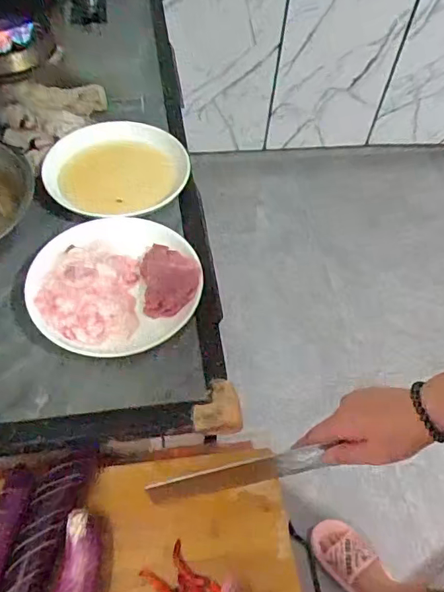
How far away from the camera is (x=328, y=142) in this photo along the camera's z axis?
1929 millimetres

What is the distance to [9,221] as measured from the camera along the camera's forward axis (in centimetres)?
59.7

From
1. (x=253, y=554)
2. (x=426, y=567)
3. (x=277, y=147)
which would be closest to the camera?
(x=253, y=554)

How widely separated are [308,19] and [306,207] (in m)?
0.661

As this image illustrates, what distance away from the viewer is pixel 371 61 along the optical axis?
5.427 ft

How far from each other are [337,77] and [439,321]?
34.28 inches

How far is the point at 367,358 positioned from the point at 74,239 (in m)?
1.163

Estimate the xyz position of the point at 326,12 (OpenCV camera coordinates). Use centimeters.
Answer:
(30.3, -82.2, 145.9)

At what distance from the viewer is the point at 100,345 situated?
52.8cm

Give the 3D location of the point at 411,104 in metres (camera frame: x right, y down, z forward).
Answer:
(0.696, -0.703, 1.853)

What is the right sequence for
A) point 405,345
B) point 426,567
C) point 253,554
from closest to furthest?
point 253,554, point 426,567, point 405,345

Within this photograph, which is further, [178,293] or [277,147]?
[277,147]

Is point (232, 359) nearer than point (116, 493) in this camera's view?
No

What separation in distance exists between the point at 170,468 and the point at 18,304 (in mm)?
260

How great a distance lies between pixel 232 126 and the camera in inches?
69.08

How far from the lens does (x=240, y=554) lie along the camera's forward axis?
1.842 ft

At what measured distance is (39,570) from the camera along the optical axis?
48.8 centimetres

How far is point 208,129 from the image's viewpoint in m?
1.711

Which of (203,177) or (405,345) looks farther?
(203,177)

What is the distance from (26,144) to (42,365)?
1.125 ft

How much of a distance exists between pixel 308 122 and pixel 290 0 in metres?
0.477

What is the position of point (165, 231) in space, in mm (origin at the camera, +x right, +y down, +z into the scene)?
(-70, -80, 619)

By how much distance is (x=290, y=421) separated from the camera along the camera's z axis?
55.87 inches
